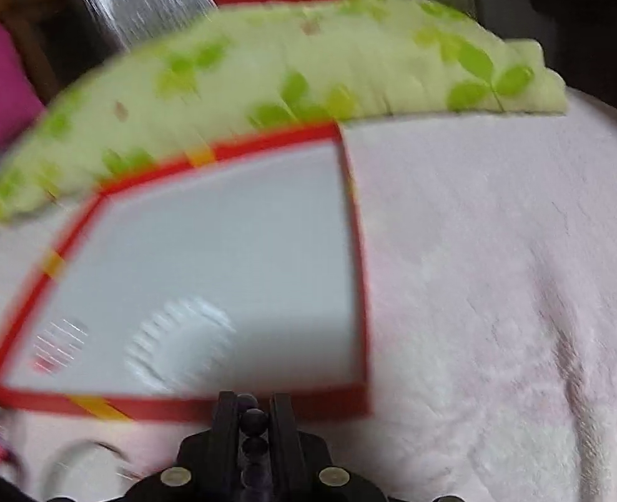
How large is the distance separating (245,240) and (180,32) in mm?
498

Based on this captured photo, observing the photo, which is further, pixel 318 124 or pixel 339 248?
pixel 318 124

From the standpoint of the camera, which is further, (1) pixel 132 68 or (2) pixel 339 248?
(1) pixel 132 68

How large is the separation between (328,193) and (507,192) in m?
0.143

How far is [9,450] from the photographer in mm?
168

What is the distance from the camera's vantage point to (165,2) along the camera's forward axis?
0.825m

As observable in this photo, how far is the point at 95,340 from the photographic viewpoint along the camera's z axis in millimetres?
226

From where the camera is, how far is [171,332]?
0.710 ft

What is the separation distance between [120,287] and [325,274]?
15.6 cm

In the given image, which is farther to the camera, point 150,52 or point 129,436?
point 150,52

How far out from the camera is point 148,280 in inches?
10.26

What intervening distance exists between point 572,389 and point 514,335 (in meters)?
0.043

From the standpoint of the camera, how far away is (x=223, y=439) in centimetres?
8.8

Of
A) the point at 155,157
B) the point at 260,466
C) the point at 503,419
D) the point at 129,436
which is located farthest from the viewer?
the point at 155,157

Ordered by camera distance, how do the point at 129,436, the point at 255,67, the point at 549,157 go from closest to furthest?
the point at 129,436, the point at 549,157, the point at 255,67

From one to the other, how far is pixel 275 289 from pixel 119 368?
0.106m

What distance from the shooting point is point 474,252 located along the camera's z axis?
0.751 ft

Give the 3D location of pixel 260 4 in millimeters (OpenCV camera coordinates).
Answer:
(-87, -580, 762)

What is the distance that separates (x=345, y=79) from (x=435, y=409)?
340 mm

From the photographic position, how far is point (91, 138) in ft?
1.430

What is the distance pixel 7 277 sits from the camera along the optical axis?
13.61 inches

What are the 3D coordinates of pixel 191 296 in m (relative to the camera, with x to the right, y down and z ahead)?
(-0.075, 0.029, 0.237)

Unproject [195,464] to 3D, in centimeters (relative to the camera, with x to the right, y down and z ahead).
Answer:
(-2.6, 5.1, 8.0)
